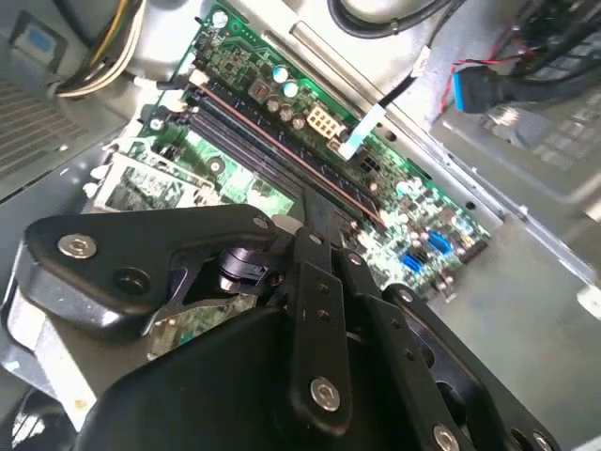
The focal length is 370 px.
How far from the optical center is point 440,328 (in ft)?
0.350

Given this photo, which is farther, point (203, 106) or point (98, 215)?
point (203, 106)

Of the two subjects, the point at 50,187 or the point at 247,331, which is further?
the point at 50,187

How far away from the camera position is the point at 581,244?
0.122 meters

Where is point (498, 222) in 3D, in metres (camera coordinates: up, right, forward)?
(0.002, 0.152, 0.283)

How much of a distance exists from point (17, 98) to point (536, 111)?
0.819ft

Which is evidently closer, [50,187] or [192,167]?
[50,187]

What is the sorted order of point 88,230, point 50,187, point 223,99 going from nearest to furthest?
point 88,230 → point 50,187 → point 223,99

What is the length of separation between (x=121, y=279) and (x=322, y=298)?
44 mm

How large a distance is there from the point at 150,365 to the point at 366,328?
1.97 inches

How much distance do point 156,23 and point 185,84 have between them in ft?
0.143

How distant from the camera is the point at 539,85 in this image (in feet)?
0.537

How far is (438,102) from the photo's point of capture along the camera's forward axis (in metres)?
0.245

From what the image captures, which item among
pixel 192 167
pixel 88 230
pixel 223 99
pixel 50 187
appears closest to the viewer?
pixel 88 230

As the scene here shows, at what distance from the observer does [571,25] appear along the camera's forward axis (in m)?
0.177

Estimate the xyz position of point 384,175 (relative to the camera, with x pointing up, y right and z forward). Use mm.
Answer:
(34, 58, 253)

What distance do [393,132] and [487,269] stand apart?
12.3cm

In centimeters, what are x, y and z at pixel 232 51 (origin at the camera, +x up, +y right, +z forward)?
(10.0, -3.9, 21.2)

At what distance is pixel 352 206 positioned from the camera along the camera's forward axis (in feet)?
0.838

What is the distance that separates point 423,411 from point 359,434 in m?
0.013

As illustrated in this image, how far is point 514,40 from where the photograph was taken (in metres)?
0.210

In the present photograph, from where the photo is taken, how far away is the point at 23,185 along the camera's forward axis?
0.144 meters

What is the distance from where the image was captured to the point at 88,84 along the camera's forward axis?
209mm
